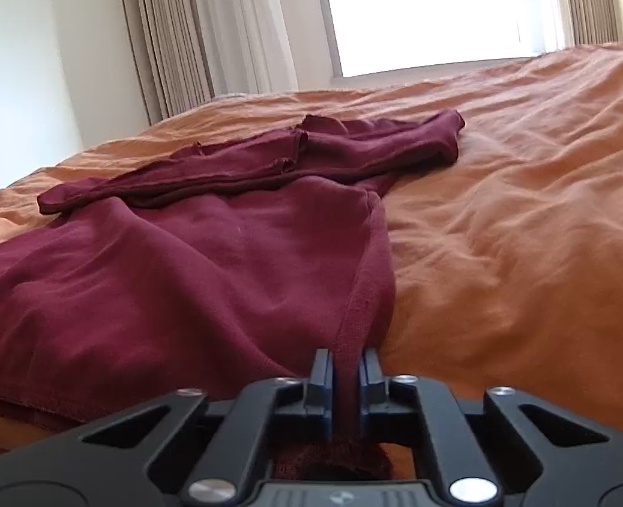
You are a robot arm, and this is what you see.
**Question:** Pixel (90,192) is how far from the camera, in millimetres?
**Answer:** Estimated at 482 mm.

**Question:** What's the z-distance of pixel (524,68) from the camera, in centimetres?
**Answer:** The depth is 78.5 cm.

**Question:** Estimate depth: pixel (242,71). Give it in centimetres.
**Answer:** It's 273.9 cm away.

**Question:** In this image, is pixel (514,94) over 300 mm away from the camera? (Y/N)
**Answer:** Y

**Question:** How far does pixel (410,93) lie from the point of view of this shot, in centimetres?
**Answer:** It's about 78.7 cm away.

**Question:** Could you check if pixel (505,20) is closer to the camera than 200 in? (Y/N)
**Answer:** Y

